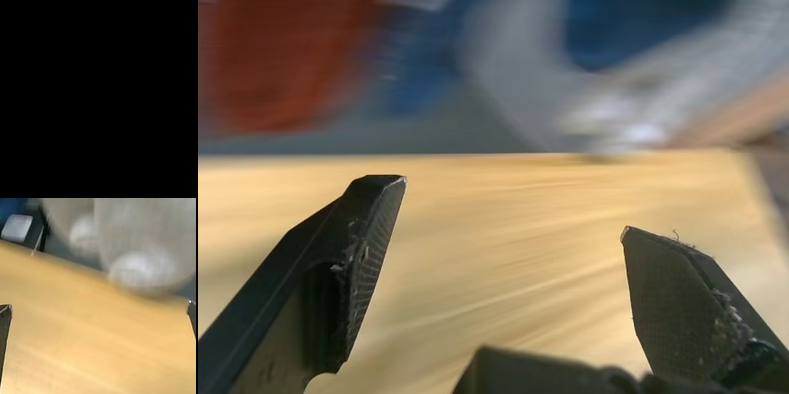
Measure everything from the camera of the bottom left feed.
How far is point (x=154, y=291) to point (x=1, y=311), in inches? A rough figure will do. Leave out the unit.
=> 10
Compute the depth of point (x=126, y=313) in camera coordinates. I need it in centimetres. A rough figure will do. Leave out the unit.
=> 33
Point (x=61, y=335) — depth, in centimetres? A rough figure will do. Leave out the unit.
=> 32
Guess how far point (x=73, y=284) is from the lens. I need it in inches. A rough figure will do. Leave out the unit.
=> 14
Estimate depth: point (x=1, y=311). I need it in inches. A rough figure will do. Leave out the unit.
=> 4
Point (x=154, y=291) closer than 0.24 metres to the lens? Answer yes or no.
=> no
